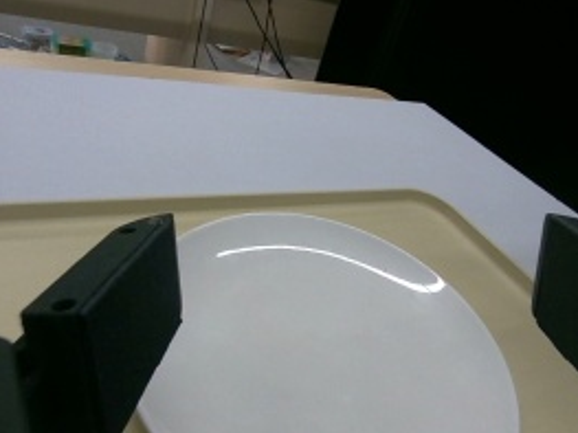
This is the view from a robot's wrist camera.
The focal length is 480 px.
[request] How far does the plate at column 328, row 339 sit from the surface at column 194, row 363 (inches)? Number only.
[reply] 3.0
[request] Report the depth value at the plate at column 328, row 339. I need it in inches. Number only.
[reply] 10.4
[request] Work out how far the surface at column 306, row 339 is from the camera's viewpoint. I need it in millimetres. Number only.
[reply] 260
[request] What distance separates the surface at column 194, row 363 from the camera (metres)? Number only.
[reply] 0.229
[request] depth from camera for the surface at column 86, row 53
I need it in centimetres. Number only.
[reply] 194.6
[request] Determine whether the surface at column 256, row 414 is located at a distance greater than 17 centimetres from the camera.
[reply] yes
